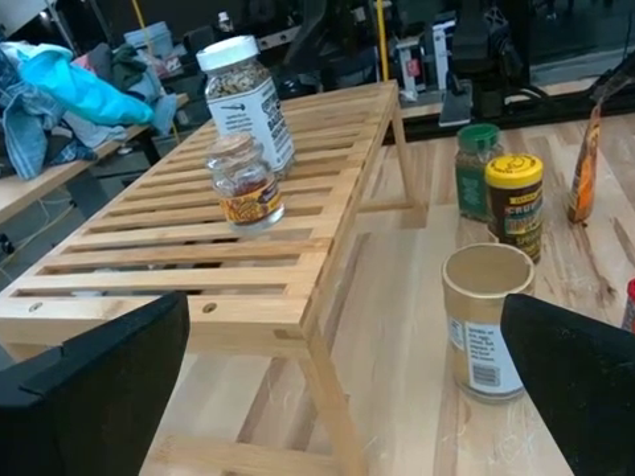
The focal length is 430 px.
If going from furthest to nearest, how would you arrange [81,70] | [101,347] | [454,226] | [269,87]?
1. [81,70]
2. [454,226]
3. [269,87]
4. [101,347]

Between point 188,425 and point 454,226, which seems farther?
point 454,226

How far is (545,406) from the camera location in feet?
0.301

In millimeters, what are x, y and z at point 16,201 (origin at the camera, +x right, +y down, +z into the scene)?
(-695, -84, 959)

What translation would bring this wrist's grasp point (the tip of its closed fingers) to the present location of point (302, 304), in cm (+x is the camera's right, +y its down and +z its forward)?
(-1.5, 1.4, 11.1)

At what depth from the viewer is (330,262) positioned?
0.837 feet

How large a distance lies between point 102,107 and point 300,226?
115.4 centimetres

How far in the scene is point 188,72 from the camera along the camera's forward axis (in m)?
2.111

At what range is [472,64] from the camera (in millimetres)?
624

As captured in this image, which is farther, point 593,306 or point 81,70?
point 81,70

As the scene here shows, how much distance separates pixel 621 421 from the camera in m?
0.073

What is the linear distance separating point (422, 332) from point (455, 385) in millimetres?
70

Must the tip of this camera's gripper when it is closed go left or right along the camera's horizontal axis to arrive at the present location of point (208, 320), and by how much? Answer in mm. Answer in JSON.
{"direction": "left", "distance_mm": 67}

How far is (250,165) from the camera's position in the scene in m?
0.275

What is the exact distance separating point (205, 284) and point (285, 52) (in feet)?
0.834

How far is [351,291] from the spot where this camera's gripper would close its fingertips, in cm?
40.6

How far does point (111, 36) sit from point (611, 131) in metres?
3.519

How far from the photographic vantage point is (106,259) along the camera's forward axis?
31.5 cm

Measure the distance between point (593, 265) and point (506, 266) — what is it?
16.3 centimetres

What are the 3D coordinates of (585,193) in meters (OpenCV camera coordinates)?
(0.278, -0.046, 0.449)

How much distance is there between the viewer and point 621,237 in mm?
431

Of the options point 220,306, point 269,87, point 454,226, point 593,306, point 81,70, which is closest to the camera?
point 220,306

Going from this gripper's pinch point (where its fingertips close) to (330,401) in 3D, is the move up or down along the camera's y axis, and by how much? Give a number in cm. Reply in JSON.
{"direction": "down", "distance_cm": 7.4}

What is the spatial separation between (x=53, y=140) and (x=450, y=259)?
1181 mm

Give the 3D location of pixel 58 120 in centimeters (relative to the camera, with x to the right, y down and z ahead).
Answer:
(-70.8, -32.0, 114.3)

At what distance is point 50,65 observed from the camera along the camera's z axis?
3.699ft
